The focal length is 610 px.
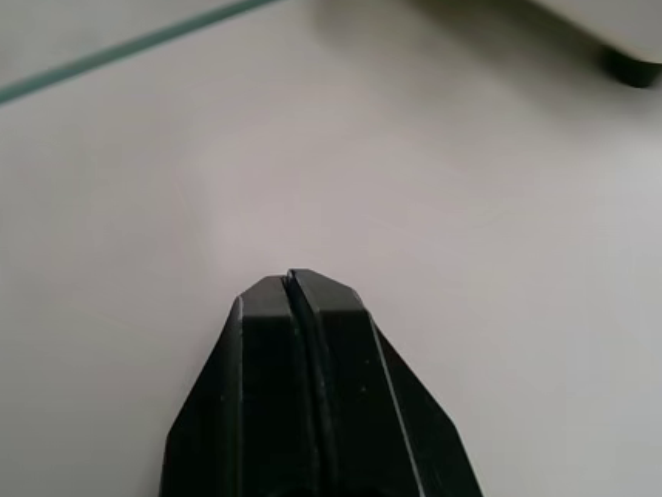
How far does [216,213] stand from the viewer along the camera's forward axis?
126 mm

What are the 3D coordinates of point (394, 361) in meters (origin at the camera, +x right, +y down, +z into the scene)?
(0.007, 0.013, 0.073)

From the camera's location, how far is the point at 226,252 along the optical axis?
119mm

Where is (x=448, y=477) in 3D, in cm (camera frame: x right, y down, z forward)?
(1.2, 2.3, 6.3)

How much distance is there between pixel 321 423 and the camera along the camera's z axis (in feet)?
0.207

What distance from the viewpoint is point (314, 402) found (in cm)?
6.5

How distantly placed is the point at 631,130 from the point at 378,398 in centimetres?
11.7

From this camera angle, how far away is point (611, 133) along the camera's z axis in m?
0.152

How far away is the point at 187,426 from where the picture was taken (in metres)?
0.063

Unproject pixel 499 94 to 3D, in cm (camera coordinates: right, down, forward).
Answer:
(4.1, -3.8, 15.6)

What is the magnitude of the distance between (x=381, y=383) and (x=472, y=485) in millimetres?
14

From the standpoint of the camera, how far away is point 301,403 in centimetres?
6.5

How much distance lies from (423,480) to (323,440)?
0.010 metres

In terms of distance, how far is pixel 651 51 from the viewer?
0.132 metres

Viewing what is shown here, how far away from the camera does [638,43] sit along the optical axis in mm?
132
